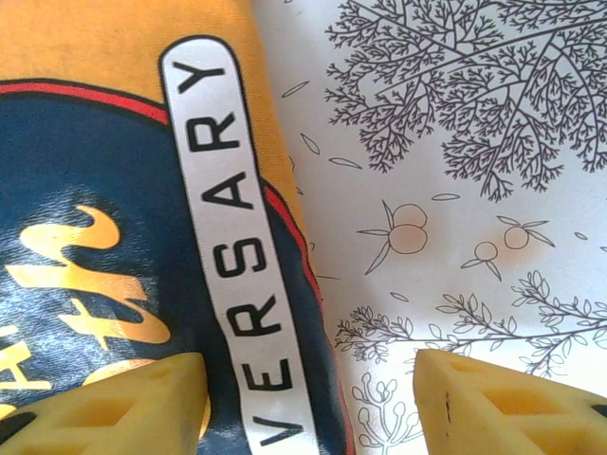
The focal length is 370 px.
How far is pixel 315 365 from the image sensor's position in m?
0.09

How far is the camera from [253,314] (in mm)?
89

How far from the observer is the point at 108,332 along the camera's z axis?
9.3 centimetres

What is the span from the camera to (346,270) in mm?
113

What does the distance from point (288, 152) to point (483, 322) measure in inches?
3.03

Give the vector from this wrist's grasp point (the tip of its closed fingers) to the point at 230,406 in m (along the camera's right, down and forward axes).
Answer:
(-0.021, 0.010, 0.001)

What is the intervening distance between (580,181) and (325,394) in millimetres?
91

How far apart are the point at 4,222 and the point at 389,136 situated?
0.10 metres

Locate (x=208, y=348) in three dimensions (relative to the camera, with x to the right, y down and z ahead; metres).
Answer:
(-0.024, 0.030, 0.092)

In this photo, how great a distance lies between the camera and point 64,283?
0.298 feet

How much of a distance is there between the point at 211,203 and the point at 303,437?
0.210ft

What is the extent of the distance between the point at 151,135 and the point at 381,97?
0.210 feet

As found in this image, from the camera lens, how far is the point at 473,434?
0.06 meters

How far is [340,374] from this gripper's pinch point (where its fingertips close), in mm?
27

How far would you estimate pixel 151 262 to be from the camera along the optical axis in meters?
0.09

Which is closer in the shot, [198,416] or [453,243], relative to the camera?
[198,416]

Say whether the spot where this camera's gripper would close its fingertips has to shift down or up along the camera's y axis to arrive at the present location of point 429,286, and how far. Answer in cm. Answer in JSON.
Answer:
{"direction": "up", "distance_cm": 1.8}

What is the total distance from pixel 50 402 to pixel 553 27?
146 millimetres

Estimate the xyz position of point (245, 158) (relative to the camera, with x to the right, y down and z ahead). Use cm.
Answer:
(-1.4, -1.6, 8.7)

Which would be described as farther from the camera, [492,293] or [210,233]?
[492,293]

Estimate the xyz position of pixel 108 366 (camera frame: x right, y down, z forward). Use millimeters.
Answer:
(-51, 36, 95)

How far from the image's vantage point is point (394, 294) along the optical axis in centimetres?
11.2

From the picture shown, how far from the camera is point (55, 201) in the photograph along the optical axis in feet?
0.29

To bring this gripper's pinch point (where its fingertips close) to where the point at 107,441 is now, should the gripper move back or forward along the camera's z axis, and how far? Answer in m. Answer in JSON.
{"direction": "back", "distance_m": 0.037}
